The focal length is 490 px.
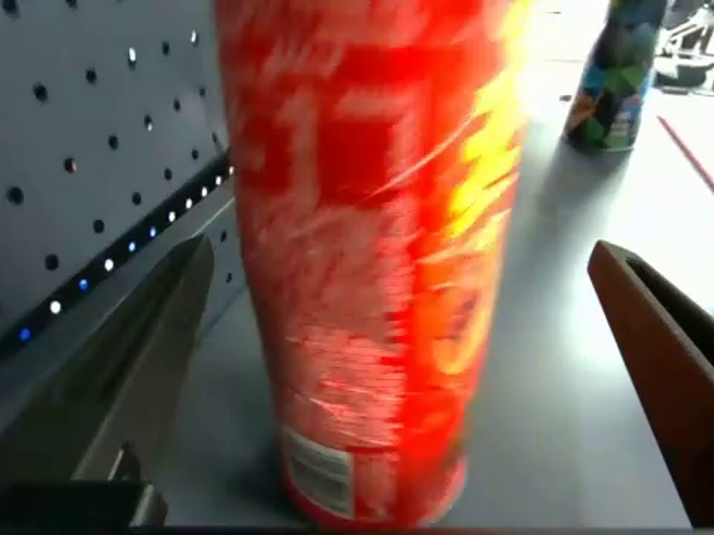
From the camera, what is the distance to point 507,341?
236 mm

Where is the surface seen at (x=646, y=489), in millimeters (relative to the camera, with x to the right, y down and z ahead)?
(101, 78, 166)

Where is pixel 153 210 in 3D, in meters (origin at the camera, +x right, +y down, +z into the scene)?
(-0.090, -0.025, 0.218)

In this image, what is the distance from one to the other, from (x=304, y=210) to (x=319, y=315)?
0.076 ft

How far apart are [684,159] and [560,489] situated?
376 millimetres

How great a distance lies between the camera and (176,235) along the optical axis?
23.7 centimetres

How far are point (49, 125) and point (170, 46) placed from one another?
7.4cm

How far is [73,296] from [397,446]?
0.135 m

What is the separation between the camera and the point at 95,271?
0.191m

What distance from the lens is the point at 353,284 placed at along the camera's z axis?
3.74 inches

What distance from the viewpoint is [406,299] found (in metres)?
0.097

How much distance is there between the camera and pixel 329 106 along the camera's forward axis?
3.06 inches

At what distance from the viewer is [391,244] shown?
9.0cm

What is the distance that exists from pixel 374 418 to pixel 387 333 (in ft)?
0.081

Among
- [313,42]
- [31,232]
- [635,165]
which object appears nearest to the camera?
[313,42]

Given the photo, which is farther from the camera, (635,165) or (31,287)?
(635,165)

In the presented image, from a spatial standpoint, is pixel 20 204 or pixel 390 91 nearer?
pixel 390 91

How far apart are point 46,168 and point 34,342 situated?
0.059 meters

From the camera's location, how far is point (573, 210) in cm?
35.1

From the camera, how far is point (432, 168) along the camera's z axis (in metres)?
0.084

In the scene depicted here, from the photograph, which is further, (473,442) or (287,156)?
(473,442)

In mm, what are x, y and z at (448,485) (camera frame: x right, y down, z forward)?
(28, 66, 145)

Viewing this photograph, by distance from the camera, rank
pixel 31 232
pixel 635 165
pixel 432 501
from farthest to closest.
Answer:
pixel 635 165 → pixel 31 232 → pixel 432 501
